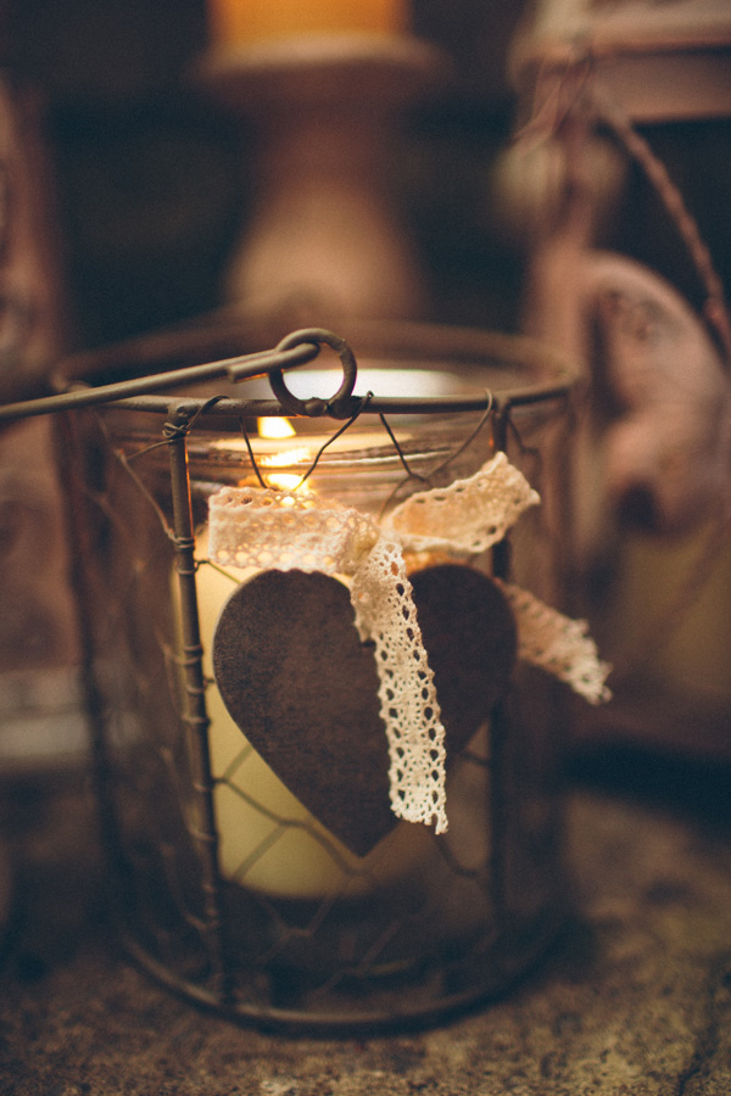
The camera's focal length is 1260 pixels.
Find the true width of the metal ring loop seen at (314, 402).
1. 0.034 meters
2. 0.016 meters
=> 2
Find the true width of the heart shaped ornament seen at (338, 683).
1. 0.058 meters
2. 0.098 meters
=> 1
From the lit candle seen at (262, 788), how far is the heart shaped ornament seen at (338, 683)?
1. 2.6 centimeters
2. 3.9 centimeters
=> 2
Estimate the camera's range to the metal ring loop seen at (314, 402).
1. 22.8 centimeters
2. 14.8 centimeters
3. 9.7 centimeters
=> 1
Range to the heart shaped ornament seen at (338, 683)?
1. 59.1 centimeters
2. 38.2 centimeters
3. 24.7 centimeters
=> 3
